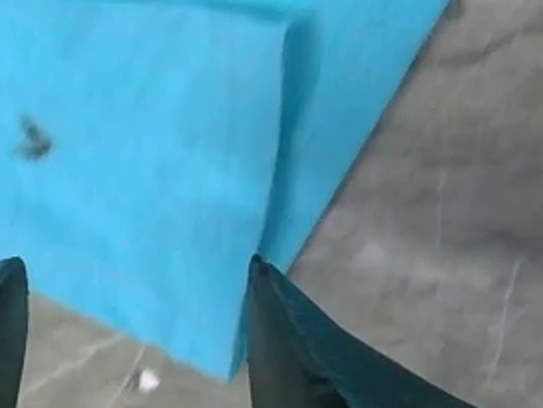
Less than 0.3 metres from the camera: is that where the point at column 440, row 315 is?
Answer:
Yes.
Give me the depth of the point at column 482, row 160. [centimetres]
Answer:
19.0 centimetres.
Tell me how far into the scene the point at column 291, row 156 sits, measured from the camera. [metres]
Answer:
0.197 metres.
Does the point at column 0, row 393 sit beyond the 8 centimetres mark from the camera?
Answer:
Yes.
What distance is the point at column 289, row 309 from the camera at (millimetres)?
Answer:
115 millimetres.
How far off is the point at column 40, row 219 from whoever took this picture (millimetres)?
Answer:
218 millimetres.
